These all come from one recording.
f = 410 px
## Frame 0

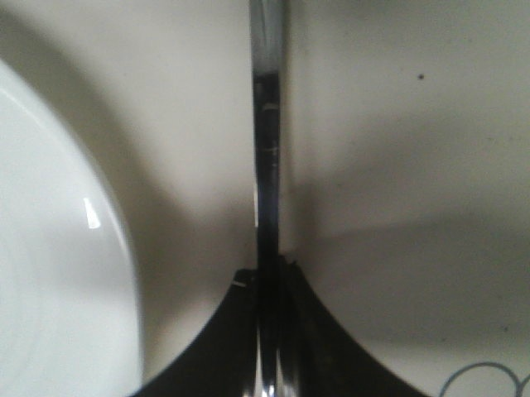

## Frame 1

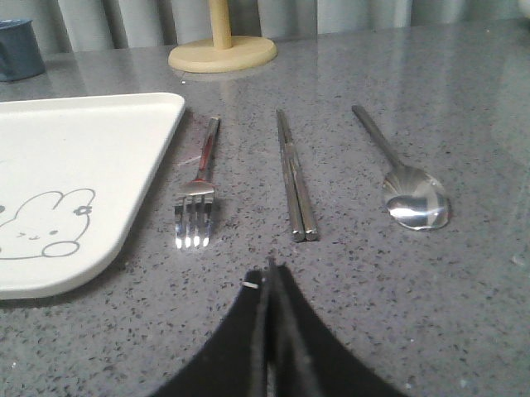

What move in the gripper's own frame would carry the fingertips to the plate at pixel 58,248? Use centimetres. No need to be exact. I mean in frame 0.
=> To touch the plate at pixel 58,248, the robot must shift its gripper 6 centimetres to the left, 1 centimetre up and 1 centimetre forward.
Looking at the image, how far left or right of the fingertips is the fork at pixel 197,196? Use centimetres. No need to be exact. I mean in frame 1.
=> The lateral move that lines the hand up with the fork at pixel 197,196 is 4 centimetres to the left.
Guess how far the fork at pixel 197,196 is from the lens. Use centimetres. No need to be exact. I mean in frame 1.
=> The picture puts the fork at pixel 197,196 at a depth of 25 centimetres.
